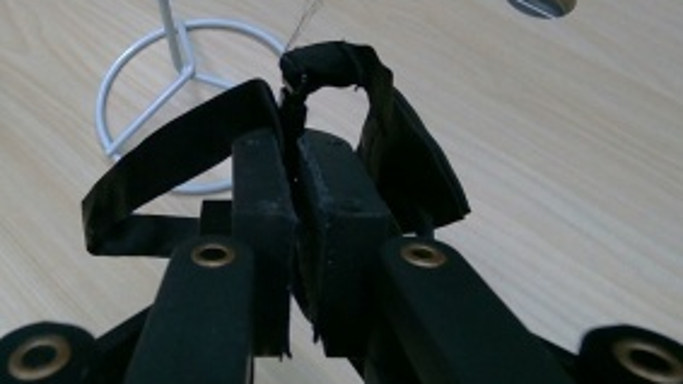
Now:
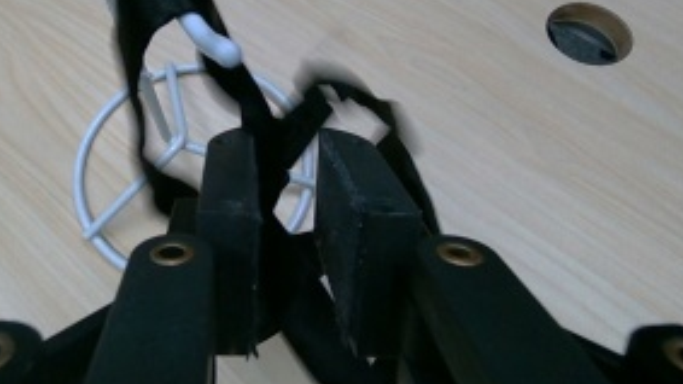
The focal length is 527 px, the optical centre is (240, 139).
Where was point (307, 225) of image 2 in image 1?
hidden
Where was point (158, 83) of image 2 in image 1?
[170, 36]
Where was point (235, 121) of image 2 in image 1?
[236, 65]
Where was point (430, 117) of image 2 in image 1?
[405, 59]
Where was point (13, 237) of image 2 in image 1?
[41, 158]
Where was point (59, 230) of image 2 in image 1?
[82, 152]
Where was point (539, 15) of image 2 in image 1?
out of view
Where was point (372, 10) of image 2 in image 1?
out of view
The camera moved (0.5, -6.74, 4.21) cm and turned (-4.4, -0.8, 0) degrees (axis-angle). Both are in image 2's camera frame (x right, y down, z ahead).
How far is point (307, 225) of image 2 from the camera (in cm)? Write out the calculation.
Match in image 1: hidden, so can't triangulate
Depth ≈ 27.7 cm
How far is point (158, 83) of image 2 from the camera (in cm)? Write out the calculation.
Match in image 1: (170, 36)
Lens distortion: small
Without the rotation = (170, 36) rotated by (4.4, 0.8, 0) degrees = (176, -7)
Shift in y = -7 - 83 = -90 px
Pixels from centre = -7 - 139 = -146 px
Depth = (focal length * move down - pixels from centre * move ahead) / shift = (527 * (-6.74) - (-146) * 4.21) / (-90) = (-3551.98 - (-614.66)) / (-90) = -2937.32 / (-90) = 32.6 cm
